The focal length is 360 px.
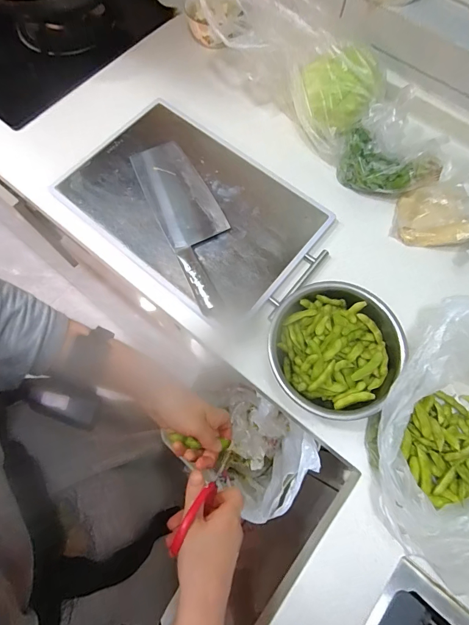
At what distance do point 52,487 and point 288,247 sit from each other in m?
0.437

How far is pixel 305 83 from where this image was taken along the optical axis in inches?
23.77

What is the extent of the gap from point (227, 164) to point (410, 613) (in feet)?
2.257

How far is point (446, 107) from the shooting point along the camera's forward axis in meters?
0.623

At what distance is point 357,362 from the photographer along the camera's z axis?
49.0 centimetres

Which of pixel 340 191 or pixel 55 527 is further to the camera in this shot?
pixel 340 191

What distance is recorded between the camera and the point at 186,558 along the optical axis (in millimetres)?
359

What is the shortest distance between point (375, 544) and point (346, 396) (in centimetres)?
18.8

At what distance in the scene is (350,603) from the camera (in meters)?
0.460

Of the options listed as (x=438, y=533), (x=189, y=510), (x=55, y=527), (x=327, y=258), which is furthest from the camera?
(x=327, y=258)

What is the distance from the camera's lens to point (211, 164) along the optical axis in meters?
0.622

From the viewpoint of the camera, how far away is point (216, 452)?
1.418 feet

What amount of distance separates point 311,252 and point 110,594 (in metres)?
0.493

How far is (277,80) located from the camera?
62.8 cm

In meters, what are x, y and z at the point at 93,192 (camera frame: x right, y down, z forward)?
(-0.243, -0.208, 0.603)

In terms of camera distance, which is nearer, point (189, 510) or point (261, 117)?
point (189, 510)

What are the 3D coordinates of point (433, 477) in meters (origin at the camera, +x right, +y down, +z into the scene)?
(0.260, 0.212, 0.478)

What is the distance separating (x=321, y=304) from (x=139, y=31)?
743 millimetres

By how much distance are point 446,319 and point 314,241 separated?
0.231 m

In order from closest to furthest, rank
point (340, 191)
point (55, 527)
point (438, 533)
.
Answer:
point (55, 527)
point (438, 533)
point (340, 191)

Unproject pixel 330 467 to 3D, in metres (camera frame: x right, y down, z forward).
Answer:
(0.198, 0.315, 0.756)

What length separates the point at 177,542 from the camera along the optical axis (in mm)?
373
